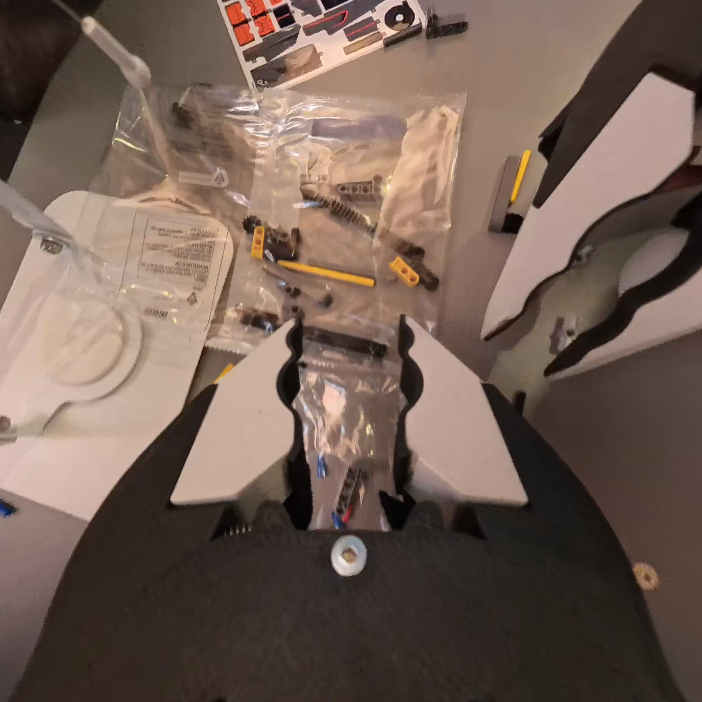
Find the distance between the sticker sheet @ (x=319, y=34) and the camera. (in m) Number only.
0.241
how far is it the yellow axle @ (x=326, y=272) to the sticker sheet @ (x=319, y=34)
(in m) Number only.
0.206
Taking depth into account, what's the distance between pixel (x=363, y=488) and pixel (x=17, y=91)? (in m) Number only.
0.424
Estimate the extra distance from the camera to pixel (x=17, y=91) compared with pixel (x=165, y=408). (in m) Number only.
0.042
